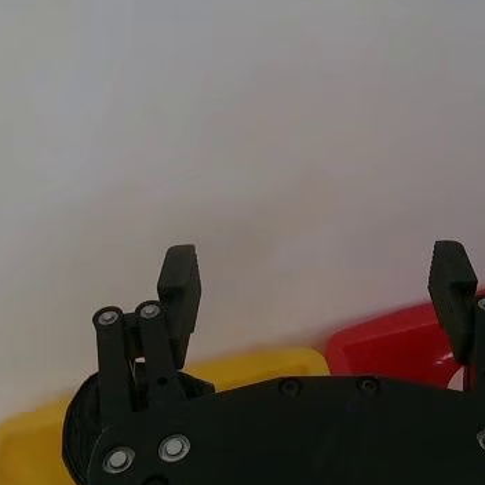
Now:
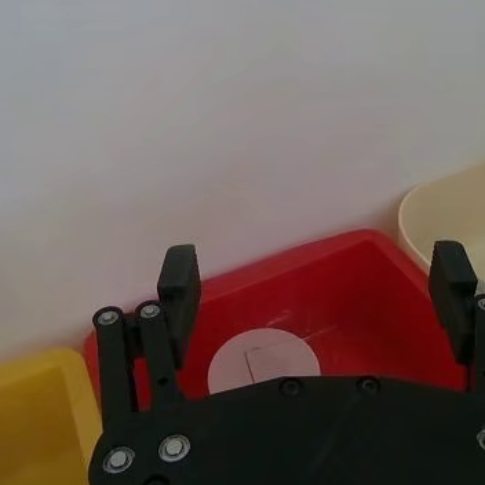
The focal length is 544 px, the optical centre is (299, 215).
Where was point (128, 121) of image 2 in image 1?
[393, 161]
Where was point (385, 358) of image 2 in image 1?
out of view
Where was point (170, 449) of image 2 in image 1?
on the gripper
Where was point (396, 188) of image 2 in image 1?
out of view
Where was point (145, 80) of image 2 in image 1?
[413, 125]
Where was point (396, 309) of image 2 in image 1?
out of view
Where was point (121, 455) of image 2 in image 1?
on the gripper
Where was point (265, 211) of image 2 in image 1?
out of view
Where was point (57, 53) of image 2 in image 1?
[346, 103]
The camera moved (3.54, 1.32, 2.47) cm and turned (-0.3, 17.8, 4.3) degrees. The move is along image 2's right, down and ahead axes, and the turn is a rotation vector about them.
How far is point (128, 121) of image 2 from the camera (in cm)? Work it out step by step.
Same point in image 1: (393, 161)
Lens distortion: small
With the camera's turn undone = (393, 161) rotated by (0.3, -17.8, -4.3) degrees = (218, 158)
Disparity in x = 218 − 128 = 90 px
Pixels from centre = 218 − 299 = -81 px
Depth = (focal length × move right − pixels from centre × move ahead) ÷ disparity = (544 × 3.54 − (-81) × 2.47) ÷ 90 = (1925.76 − (-200.07)) ÷ 90 = 2125.83 ÷ 90 = 23.6 cm
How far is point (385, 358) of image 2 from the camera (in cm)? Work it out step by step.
Same point in image 1: out of view, so can't triangulate
Depth ≈ 33.9 cm
